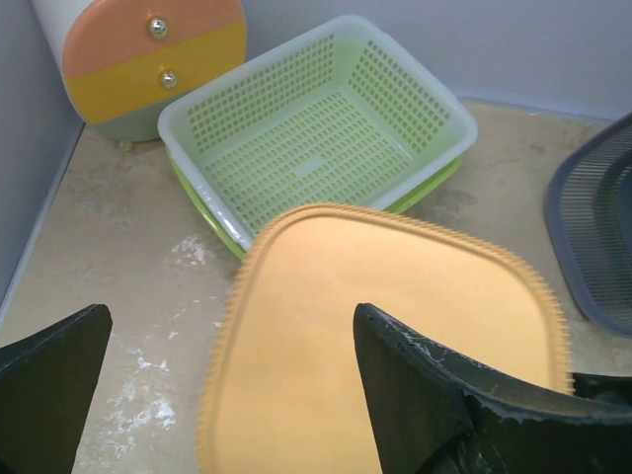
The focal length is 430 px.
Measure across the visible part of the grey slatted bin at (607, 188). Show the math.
Real span: about 25.2 cm
Edge pixels: (606, 128), (606, 328)
Apparent span = 328 - 128 = 200 px
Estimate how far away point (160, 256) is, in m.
0.575
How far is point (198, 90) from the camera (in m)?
0.550
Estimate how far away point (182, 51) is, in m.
0.500
